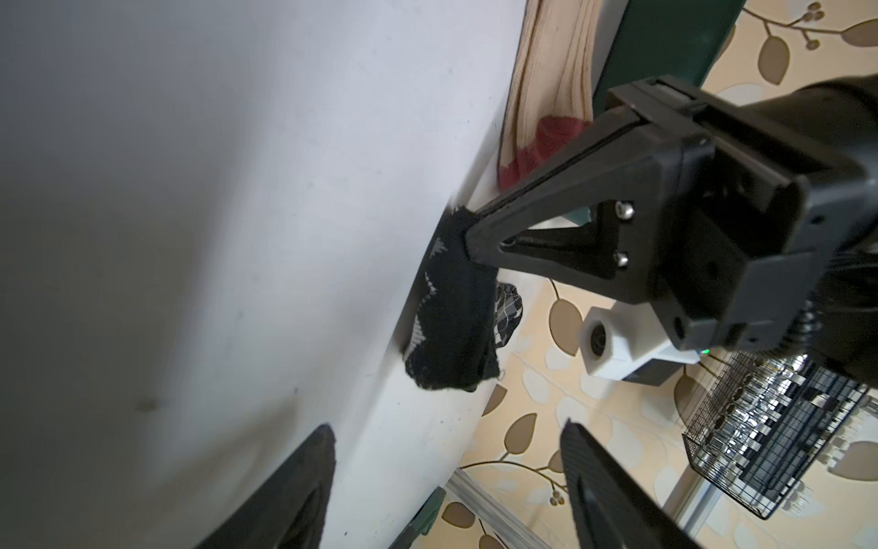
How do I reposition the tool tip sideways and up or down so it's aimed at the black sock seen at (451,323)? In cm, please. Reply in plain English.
Shift it 0.2 cm right and 0.5 cm up.
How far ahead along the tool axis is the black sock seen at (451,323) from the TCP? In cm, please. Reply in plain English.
4.9 cm more.
